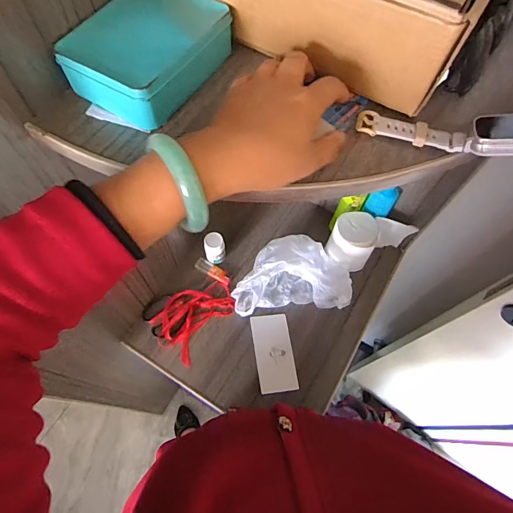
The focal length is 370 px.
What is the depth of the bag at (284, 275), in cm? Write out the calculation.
Endpoints: (231, 293), (351, 283)
Real size ≈ 22.4 cm
Size in the image = sqrt((351 - 231)^2 + (293 - 283)^2) = 120 px
Depth = focal length * real size / size in the image = 370 * 22.4 / 120 = 69.1 cm
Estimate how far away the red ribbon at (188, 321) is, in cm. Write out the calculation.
Endpoints: (221, 282), (164, 345)
Real size ≈ 16.1 cm
Size in the image = sqrt((221 - 164)^2 + (345 - 282)^2) = 85 px
Depth = focal length * real size / size in the image = 370 * 16.1 / 85 = 70.1 cm
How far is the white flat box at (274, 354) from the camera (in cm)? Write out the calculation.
Endpoints: (268, 315), (280, 392)
Real size ≈ 14.4 cm
Size in the image = sqrt((280 - 268)^2 + (392 - 315)^2) = 78 px
Depth = focal length * real size / size in the image = 370 * 14.4 / 78 = 68.3 cm
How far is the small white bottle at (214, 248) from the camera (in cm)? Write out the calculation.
Endpoints: (212, 231), (217, 264)
Real size ≈ 6.4 cm
Size in the image = sqrt((217 - 212)^2 + (264 - 231)^2) = 33 px
Depth = focal length * real size / size in the image = 370 * 6.4 / 33 = 71.8 cm
